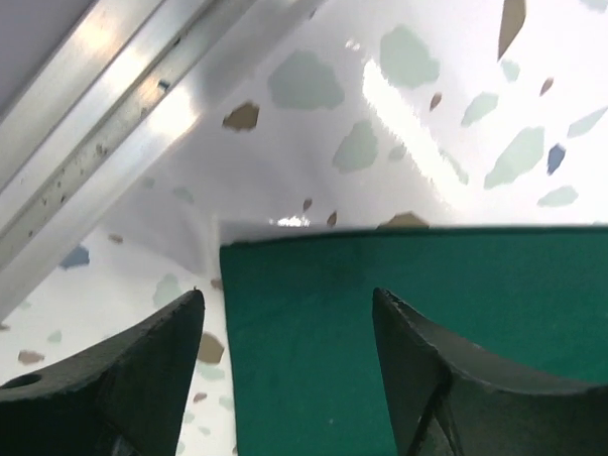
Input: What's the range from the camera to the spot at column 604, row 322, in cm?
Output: 18.8 cm
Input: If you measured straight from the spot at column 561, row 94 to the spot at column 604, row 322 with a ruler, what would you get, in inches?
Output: 4.9 in
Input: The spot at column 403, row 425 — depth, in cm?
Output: 10.4 cm
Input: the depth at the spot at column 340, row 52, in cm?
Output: 11.9 cm
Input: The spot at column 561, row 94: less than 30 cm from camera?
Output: yes
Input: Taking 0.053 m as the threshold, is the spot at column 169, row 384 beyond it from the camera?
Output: yes
